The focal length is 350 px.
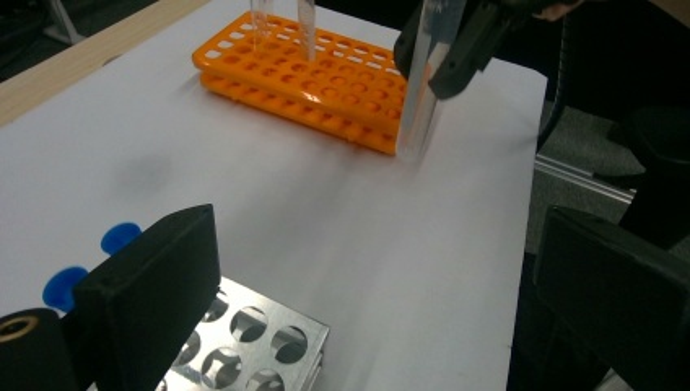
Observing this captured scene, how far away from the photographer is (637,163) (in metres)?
1.357

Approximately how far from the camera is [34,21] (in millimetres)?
1605

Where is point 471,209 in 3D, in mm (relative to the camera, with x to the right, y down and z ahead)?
(121, 14, 336)

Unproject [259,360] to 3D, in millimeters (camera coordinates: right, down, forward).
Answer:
(-41, 81, 171)

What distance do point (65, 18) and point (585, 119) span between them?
221.8 cm

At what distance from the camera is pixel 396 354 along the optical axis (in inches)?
9.85

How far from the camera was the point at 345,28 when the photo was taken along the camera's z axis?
513 mm

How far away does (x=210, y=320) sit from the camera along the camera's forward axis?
18.2cm

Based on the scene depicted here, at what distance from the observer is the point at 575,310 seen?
78mm

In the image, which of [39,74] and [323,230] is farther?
[39,74]

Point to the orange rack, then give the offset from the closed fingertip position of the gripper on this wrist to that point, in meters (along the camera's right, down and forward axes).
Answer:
(310, 77), offset (-0.045, -0.126, 0.245)

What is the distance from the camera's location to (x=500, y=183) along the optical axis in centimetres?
35.9

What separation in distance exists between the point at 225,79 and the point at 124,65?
0.456 ft

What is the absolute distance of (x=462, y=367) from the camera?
0.816 ft

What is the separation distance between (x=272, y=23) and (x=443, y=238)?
1.051 feet

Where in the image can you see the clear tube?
(419,88)

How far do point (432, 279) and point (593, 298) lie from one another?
22.2 cm

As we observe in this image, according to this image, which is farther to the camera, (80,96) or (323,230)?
(80,96)

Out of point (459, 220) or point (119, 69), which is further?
point (119, 69)
